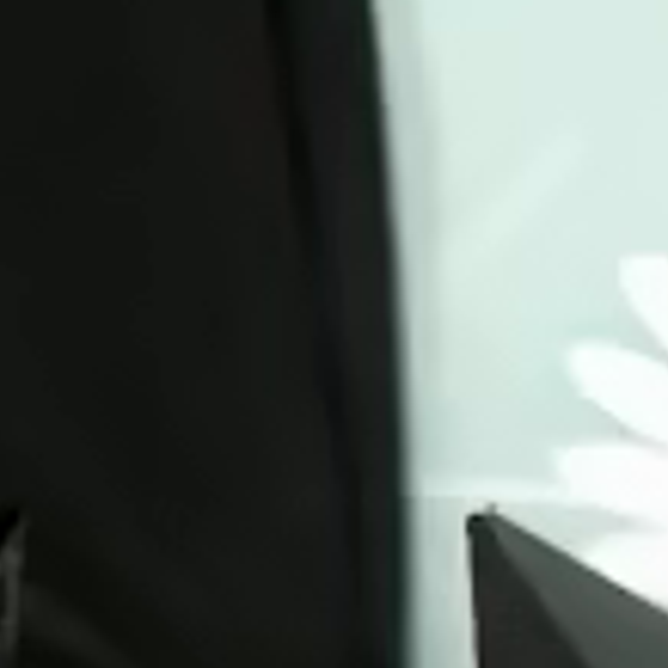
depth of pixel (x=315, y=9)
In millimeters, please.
234 millimeters
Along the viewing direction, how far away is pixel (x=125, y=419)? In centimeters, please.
29.9 centimeters
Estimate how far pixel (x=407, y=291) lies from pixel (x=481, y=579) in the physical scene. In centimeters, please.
7.5 centimeters
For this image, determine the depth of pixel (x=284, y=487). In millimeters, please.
288 millimeters
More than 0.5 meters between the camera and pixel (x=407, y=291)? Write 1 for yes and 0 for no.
0
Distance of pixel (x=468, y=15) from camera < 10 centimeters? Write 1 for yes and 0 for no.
0
